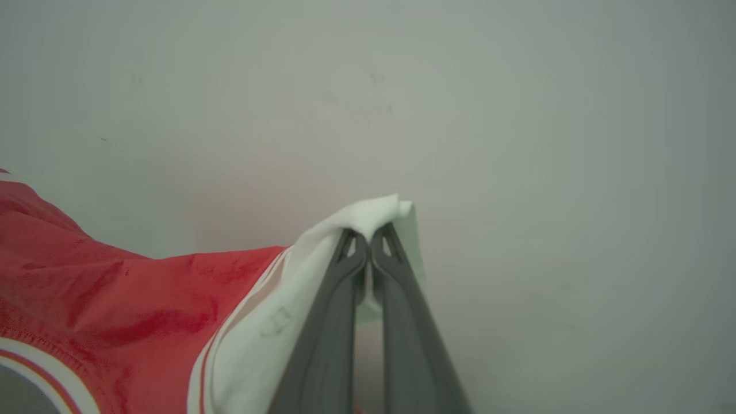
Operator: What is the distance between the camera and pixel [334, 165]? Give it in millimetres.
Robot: 309 millimetres
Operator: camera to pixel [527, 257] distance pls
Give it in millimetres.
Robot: 289 millimetres
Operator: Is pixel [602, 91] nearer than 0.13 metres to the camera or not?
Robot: no
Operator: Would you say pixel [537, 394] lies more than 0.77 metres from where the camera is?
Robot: no
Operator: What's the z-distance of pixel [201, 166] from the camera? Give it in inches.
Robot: 14.2 inches
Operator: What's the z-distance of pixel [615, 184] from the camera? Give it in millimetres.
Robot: 243 millimetres
